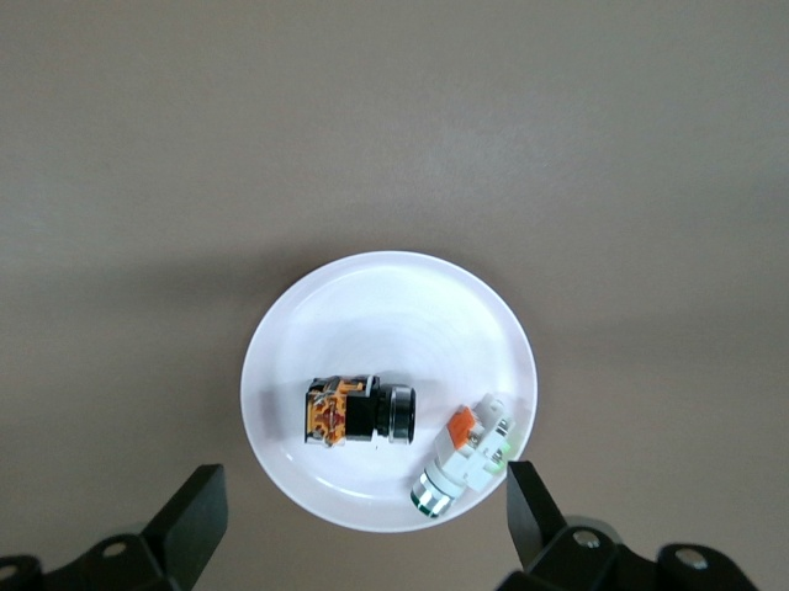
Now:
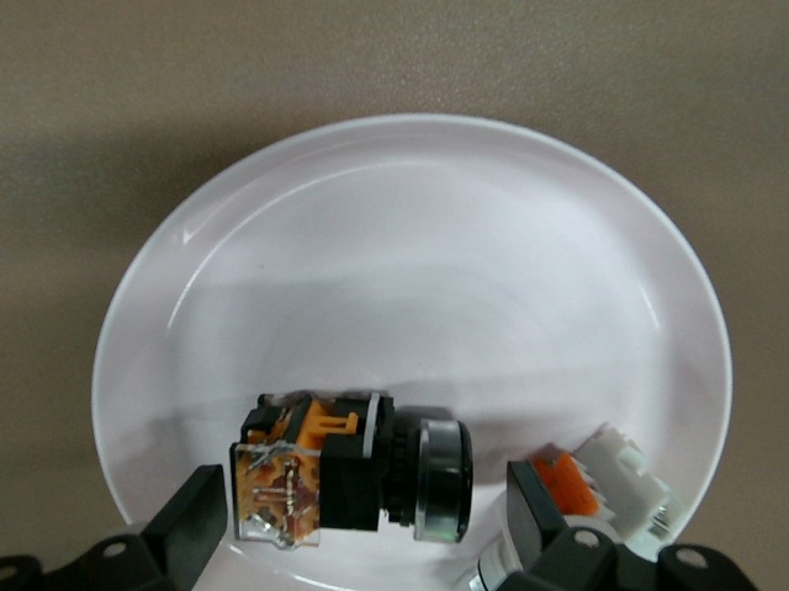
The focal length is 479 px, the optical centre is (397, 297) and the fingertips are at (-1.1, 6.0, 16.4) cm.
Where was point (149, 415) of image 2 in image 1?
[260, 388]
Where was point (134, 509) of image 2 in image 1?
[253, 434]
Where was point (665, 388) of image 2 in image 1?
[512, 372]
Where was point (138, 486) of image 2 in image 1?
[255, 422]
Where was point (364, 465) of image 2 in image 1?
[366, 400]
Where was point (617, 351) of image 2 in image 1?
[487, 353]
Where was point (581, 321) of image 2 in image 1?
[469, 340]
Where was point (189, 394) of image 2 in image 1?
[279, 377]
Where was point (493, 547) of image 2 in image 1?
[432, 460]
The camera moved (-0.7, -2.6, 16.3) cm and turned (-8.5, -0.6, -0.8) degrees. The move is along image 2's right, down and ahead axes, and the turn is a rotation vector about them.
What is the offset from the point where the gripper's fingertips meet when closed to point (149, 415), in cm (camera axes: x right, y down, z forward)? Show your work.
In image 1: (260, 388)
Lens distortion: small
Without the rotation = (260, 388) rotated by (8.5, 0.6, 0.8) degrees = (267, 314)
Shift in x = 267 - 149 = 118 px
Pixels from centre = 267 - 397 = -130 px
Depth = (focal length * move right - pixels from centre * move ahead) / shift = (479 * (-0.7) - (-130) * 16.3) / 118 = (-335.3 - (-2119)) / 118 = 1783.7 / 118 = 15.1 cm
Right of the camera = (x - centre x) * depth / focal length = (149 - 397) * 15.1 / 479 = -7.8 cm
Down from the camera = (y - centre y) * depth / focal length = (415 - 297) * 15.1 / 479 = 3.7 cm
From the fingertips = (right, down, depth) - fingertips = (-7.8, 3.7, 15.1) - (-1.1, 6.0, 16.4) = (-6.7, -2.3, -1.3) cm
Would closing now pinch that exact spot? no
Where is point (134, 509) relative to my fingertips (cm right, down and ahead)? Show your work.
In image 1: (253, 434)
Lens distortion: small
Without the rotation = (253, 434) rotated by (8.5, 0.6, 0.8) degrees = (261, 358)
Shift in y = 358 - 509 = -151 px
Pixels from centre = 358 - 297 = 61 px
Depth = (focal length * move down - pixels from centre * move ahead) / shift = (479 * (-2.6) - 61 * 16.3) / (-151) = (-1245.4 - 994.3) / (-151) = -2239.7 / (-151) = 14.8 cm
Right of the camera = (x - centre x) * depth / focal length = (134 - 397) * 14.8 / 479 = -8.1 cm
Down from the camera = (y - centre y) * depth / focal length = (509 - 297) * 14.8 / 479 = 6.6 cm
From the fingertips = (right, down, depth) - fingertips = (-8.1, 6.6, 14.8) - (-1.1, 6.0, 16.4) = (-7.0, 0.6, -1.6) cm
Would closing now pinch that exact spot? no
